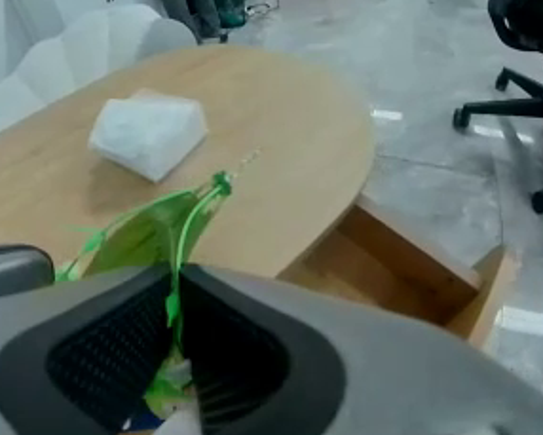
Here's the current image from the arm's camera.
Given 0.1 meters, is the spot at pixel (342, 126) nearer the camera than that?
No
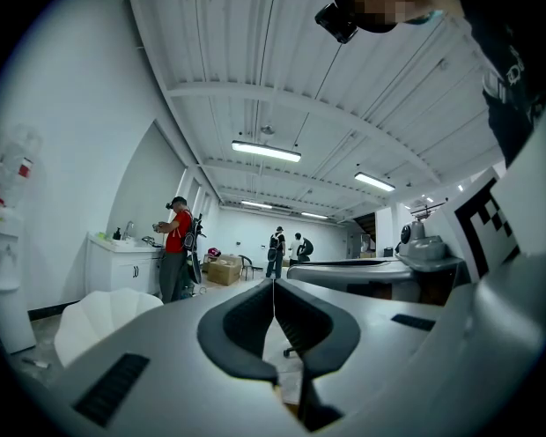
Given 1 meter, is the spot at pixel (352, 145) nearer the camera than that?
No
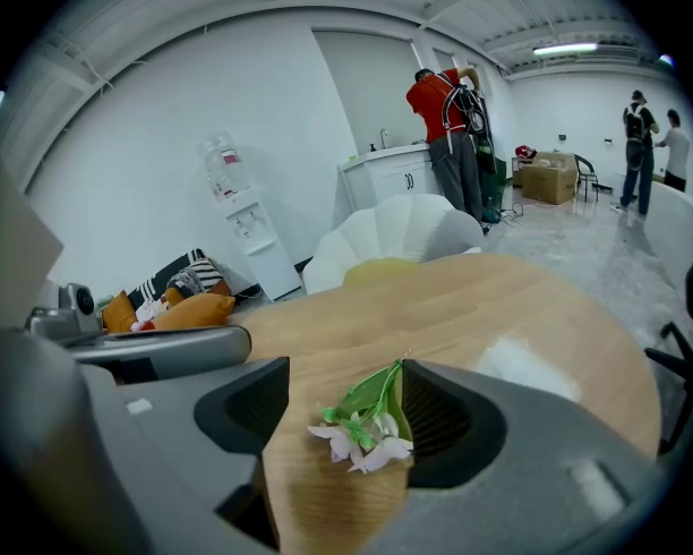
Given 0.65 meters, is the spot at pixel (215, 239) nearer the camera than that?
No
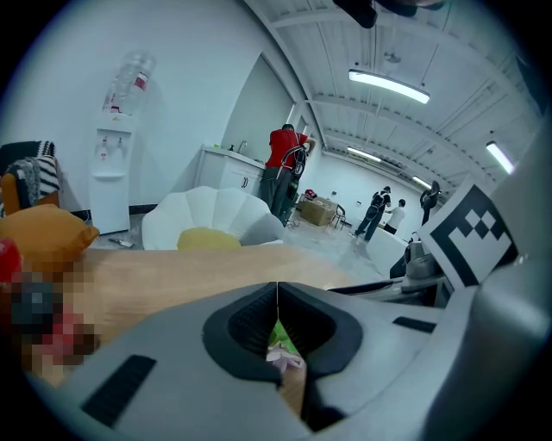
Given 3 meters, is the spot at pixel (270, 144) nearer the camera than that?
Yes
